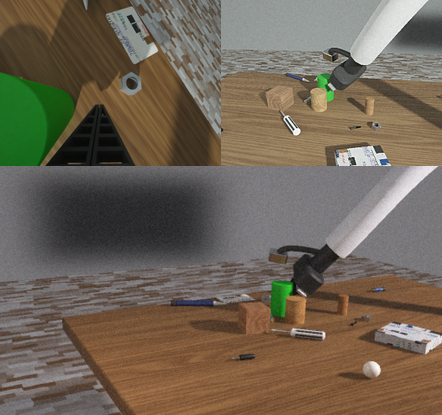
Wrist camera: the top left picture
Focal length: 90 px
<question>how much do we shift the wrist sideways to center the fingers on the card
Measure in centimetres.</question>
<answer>4.6 right</answer>
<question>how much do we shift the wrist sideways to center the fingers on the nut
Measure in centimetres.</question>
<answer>4.5 right</answer>
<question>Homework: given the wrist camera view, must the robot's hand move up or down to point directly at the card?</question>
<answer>up</answer>
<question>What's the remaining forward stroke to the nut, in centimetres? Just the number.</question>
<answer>3.5</answer>
